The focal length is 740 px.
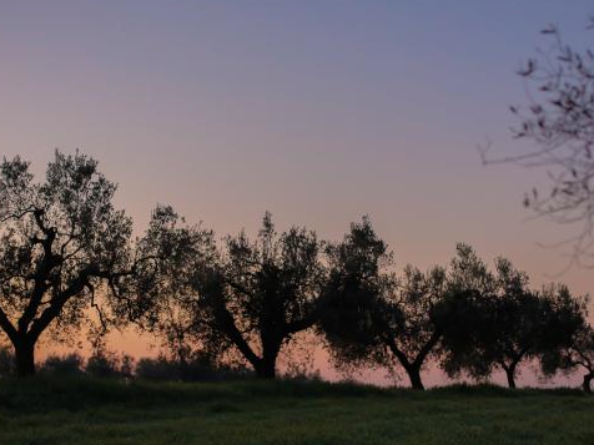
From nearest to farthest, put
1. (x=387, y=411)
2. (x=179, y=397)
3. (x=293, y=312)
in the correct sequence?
(x=387, y=411)
(x=179, y=397)
(x=293, y=312)

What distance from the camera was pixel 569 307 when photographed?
206 ft

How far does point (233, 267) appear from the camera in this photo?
5021cm

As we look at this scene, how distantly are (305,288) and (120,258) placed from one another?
14719mm

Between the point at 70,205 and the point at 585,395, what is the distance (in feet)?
98.9

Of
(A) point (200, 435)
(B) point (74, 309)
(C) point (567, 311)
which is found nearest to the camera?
(A) point (200, 435)

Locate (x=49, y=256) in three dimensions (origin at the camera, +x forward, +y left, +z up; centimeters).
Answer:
(3821, 1274, -173)

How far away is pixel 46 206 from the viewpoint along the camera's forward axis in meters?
38.9

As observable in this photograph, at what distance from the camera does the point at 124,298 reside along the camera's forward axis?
4004 centimetres

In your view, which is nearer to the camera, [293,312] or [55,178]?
[55,178]

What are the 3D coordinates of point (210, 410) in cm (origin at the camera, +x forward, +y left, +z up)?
(2903, 338, -734)

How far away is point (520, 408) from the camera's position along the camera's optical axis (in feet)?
92.0

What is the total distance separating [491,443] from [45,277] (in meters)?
28.4

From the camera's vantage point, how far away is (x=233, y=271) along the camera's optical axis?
1972 inches

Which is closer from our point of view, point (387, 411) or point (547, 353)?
point (387, 411)

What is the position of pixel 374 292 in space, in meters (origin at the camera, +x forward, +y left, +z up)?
(51.45, -5.43, -4.86)

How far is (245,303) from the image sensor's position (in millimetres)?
50038

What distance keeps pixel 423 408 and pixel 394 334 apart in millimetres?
27219

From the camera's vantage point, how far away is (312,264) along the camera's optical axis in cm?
5045

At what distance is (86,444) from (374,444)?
627 centimetres

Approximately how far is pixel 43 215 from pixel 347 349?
25915mm

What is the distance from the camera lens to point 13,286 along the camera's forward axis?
37985 mm

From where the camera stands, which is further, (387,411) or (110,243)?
(110,243)
